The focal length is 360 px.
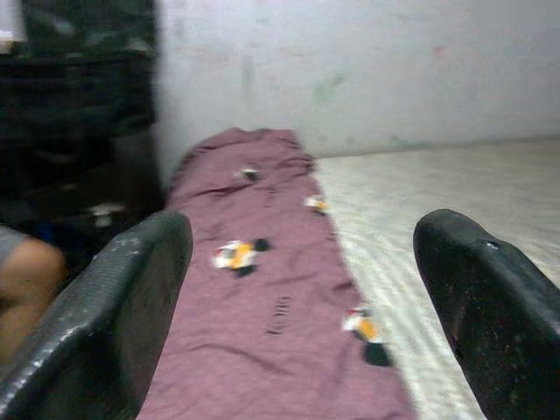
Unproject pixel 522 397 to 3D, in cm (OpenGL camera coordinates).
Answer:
(4.1, -3.2, -6.1)

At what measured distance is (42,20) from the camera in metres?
1.129

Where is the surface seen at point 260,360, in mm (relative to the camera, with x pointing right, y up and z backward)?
(-33, -224, -529)

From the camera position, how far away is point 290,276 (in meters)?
0.707

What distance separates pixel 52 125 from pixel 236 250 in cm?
58.3

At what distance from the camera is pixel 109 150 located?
0.982 meters

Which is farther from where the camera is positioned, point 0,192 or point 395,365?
point 0,192

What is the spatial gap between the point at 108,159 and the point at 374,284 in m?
0.784

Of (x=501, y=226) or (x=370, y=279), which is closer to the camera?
(x=370, y=279)

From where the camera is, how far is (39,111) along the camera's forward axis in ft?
2.945

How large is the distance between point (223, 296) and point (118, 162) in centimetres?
56.6

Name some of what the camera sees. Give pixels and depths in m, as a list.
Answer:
- blanket [280,297]: 0.654 m

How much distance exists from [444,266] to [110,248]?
0.242ft

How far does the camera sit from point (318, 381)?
0.485 meters

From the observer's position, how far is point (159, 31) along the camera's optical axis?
3.925 ft

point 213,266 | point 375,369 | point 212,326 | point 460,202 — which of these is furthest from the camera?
point 460,202

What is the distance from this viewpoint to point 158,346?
0.262 feet

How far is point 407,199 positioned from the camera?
101.5 centimetres
